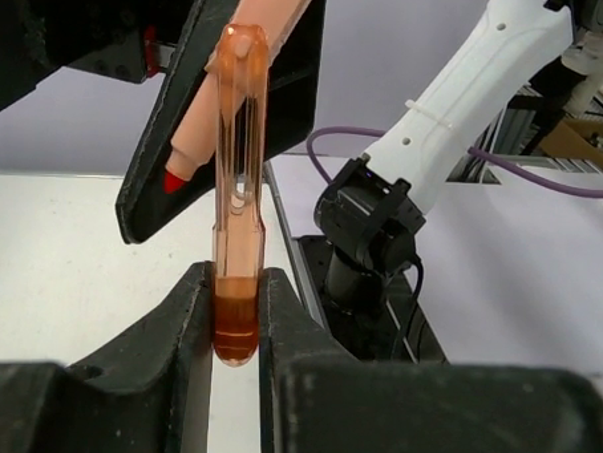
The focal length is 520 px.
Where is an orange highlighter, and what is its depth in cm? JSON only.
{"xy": [239, 63], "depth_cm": 11.3}
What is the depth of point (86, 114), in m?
0.668
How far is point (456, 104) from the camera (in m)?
0.424
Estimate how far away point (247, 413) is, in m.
0.418
